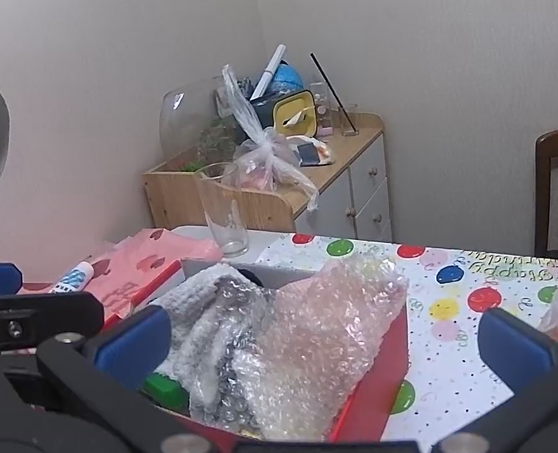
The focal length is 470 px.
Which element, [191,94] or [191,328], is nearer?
[191,328]

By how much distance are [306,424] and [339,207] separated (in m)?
0.721

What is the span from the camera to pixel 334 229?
1019mm

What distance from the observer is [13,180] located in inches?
28.14

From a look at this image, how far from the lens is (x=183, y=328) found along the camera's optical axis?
0.438 metres

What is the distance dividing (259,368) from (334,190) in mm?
659

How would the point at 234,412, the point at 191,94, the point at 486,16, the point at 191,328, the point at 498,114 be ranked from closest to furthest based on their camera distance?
1. the point at 234,412
2. the point at 191,328
3. the point at 191,94
4. the point at 486,16
5. the point at 498,114

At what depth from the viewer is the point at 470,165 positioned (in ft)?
4.064

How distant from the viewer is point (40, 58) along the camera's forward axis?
0.729 metres

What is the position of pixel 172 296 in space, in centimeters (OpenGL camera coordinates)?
(-10.0, -6.6, -43.7)

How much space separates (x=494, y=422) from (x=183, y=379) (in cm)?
38.3

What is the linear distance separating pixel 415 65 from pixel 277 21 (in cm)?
43.5

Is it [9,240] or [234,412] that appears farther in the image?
[9,240]

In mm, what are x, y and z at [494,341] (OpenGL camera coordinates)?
(56, -31, -113)

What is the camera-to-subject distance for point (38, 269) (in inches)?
30.32

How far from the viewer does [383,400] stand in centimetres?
40.3

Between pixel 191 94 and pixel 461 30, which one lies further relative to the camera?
pixel 461 30

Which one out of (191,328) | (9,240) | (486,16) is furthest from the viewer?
(486,16)

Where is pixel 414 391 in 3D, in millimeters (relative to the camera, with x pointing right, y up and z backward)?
(136, -171, -454)

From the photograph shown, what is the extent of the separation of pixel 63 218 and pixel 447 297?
0.667 metres

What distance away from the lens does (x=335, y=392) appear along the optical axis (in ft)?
1.146

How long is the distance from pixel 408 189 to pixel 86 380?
1.360 m

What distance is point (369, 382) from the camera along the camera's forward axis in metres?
0.361
